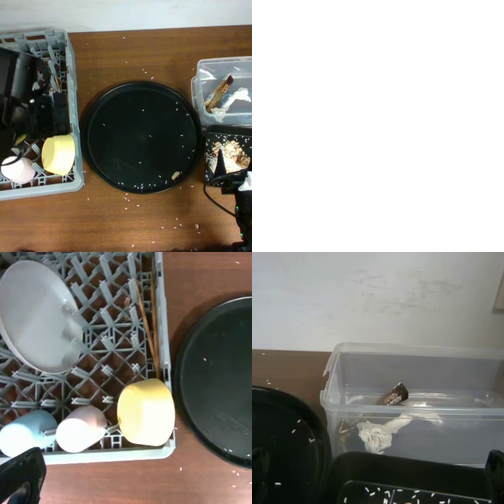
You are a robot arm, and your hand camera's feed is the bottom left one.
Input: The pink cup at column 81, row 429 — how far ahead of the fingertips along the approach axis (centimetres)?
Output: 22.4 cm
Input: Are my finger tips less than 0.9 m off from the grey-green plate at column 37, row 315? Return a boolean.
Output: True
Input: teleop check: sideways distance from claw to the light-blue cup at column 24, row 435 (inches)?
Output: Left by 8.4 in
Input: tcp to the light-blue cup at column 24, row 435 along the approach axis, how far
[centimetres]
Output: 21.5 cm
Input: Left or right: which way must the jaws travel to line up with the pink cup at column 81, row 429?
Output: Left
